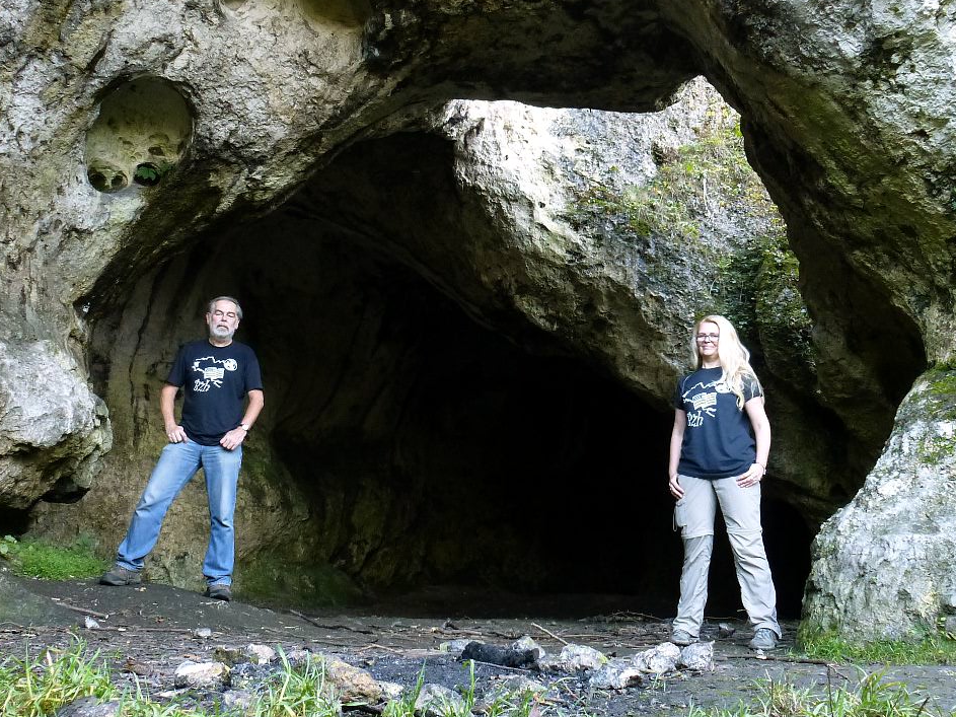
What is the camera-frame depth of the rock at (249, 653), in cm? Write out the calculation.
Edges: (213, 656), (276, 654)
Real size across the view ~ 28.1 cm
Apparent size = sqrt((276 - 213)**2 + (656 - 654)**2) = 63 px
Focal length ~ 840 px
Depth = focal length * real size / apparent size = 840 * 28.1 / 63 = 374.7 cm
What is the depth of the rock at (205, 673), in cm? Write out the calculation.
Edges: (173, 675), (229, 675)
Real size across the view ~ 21.2 cm
Apparent size = 229 - 173 = 56 px
Depth = focal length * real size / apparent size = 840 * 21.2 / 56 = 318.0 cm
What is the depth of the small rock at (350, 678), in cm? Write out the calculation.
Edges: (308, 664), (382, 698)
Real size across the view ~ 28.7 cm
Apparent size = sqrt((382 - 308)**2 + (698 - 664)**2) = 81 px
Depth = focal length * real size / apparent size = 840 * 28.7 / 81 = 297.6 cm
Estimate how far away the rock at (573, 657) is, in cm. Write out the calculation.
Edges: (539, 658), (608, 658)
Real size across the view ~ 28.9 cm
Apparent size = 608 - 539 = 69 px
Depth = focal length * real size / apparent size = 840 * 28.9 / 69 = 351.8 cm
